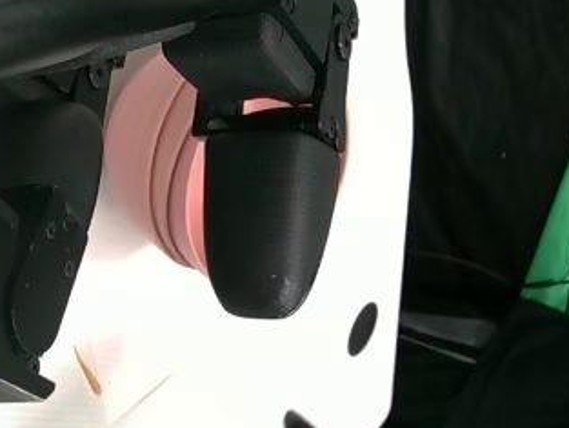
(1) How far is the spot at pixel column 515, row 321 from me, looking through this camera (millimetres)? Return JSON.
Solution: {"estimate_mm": 1021}
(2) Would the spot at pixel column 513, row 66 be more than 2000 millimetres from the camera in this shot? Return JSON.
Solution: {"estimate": false}
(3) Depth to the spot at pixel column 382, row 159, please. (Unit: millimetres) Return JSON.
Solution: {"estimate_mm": 646}
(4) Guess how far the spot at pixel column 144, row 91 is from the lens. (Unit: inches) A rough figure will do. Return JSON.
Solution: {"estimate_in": 12}
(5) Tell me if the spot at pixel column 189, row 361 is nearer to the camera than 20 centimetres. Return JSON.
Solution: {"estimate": false}
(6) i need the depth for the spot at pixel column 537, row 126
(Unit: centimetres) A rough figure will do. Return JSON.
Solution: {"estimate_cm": 94}
